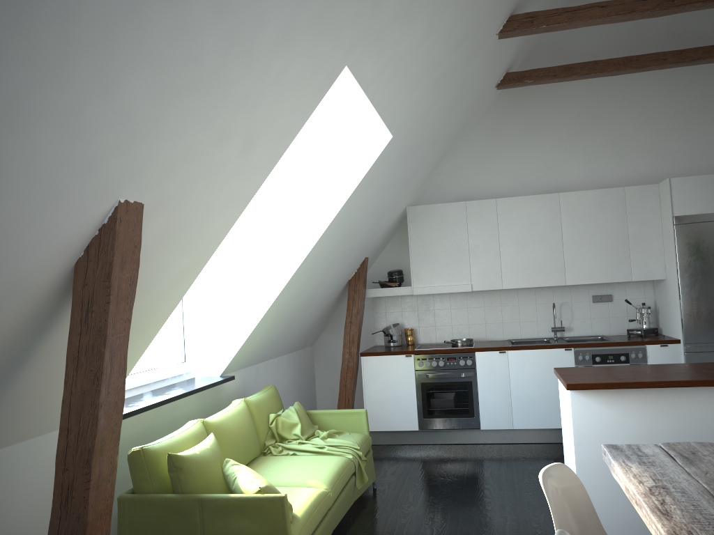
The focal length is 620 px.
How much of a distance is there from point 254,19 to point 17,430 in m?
1.90

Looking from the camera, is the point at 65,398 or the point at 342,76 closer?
the point at 65,398

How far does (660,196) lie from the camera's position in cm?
580

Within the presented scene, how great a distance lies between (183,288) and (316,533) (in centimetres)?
142

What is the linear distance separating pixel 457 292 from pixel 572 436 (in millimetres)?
3190

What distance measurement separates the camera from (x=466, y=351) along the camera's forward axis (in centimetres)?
589

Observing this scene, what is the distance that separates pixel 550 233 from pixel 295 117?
153 inches

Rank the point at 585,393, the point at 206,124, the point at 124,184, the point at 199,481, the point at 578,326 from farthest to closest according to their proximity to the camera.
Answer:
the point at 578,326, the point at 585,393, the point at 199,481, the point at 206,124, the point at 124,184

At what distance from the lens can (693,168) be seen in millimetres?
6205

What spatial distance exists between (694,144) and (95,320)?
20.0ft

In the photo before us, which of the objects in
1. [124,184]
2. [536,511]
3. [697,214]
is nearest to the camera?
[124,184]

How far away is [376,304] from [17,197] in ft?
17.4

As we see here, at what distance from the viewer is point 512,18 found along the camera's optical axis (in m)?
4.88

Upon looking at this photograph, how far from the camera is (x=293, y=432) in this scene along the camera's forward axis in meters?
4.43

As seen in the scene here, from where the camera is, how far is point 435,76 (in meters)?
4.28

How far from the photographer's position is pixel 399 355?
602 cm

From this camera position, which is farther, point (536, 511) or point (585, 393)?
point (536, 511)

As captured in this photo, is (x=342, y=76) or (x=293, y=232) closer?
(x=342, y=76)

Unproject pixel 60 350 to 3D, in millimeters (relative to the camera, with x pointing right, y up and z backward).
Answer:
(-1164, -327, -2426)

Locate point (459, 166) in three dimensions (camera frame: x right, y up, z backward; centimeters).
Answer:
(111, 110, -670)

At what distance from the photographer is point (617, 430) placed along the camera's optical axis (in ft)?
11.3

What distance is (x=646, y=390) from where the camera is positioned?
3.43 meters

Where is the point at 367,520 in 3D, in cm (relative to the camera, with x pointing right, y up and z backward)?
(7, -167, -407)
